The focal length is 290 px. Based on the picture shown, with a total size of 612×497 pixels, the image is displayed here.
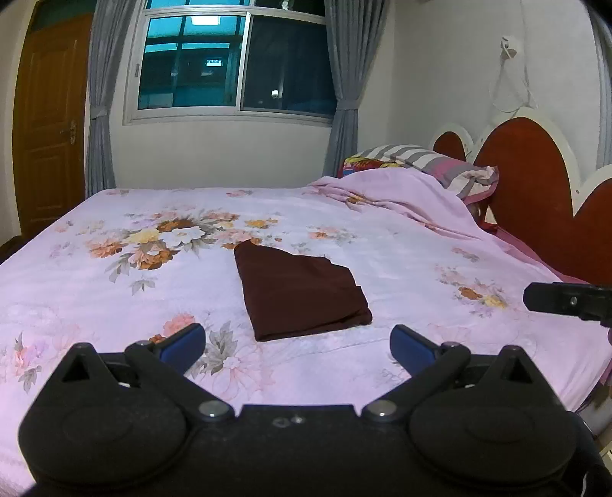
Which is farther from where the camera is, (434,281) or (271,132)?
(271,132)

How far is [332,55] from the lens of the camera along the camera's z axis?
1.705 m

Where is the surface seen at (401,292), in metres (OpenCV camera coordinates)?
(0.210, 0.066, 0.560)

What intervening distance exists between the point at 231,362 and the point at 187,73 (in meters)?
2.093

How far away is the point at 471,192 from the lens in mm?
1018

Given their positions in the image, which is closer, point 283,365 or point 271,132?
point 283,365

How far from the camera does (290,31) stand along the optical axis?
1.658 metres

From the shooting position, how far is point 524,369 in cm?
6.5

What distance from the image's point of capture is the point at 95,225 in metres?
0.748

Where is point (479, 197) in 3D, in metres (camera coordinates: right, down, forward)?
(0.782, -0.275, 1.046)

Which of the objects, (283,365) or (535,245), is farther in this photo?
(535,245)

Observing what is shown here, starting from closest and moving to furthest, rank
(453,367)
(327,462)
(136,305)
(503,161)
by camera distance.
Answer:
(327,462) → (453,367) → (136,305) → (503,161)

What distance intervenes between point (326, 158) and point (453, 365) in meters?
2.165

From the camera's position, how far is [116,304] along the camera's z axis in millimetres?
421

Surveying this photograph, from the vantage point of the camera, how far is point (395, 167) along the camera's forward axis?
1.132 metres

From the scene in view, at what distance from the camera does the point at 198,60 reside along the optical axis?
1.601 metres

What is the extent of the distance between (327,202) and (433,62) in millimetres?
1384

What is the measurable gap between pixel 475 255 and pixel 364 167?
0.653m

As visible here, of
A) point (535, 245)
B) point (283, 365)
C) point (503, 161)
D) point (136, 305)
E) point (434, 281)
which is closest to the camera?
point (283, 365)

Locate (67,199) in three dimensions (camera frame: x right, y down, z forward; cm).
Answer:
(-177.2, -46.6, 160.1)

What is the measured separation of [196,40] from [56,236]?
70.15 inches

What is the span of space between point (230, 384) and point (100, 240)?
2.016ft

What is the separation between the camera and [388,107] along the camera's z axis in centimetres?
201.8
